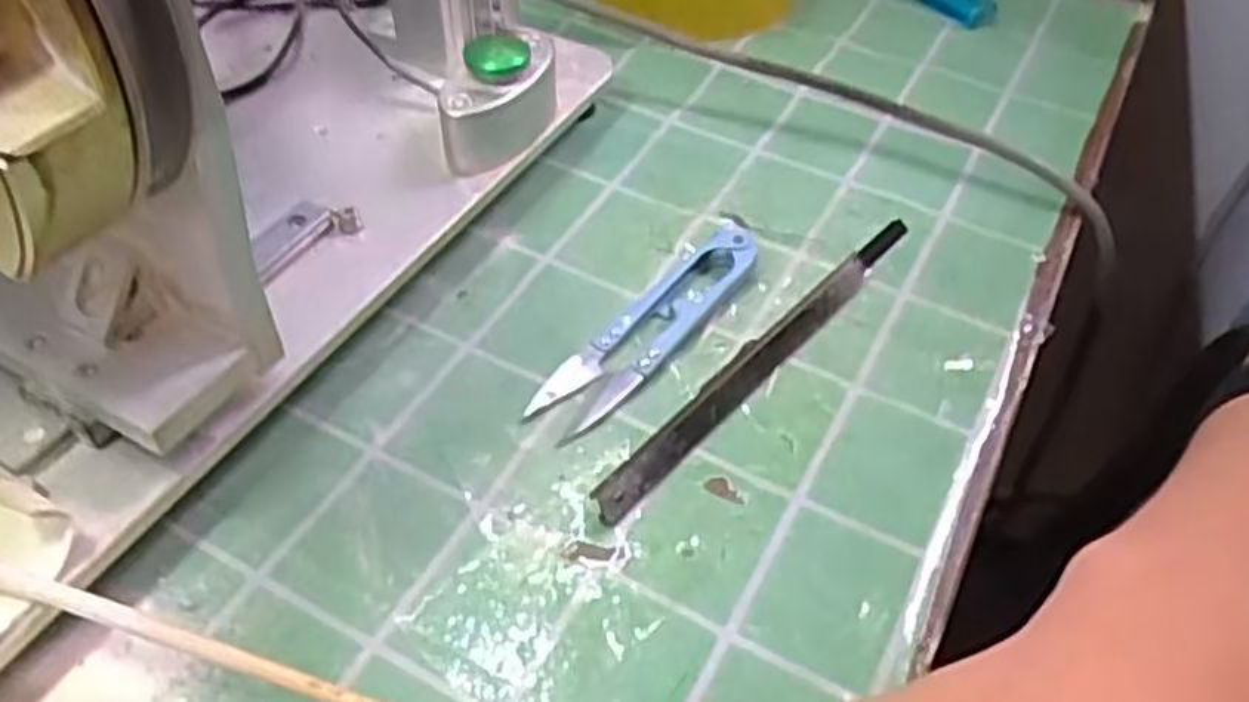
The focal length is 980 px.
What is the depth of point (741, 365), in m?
0.307
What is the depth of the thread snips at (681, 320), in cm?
32.0
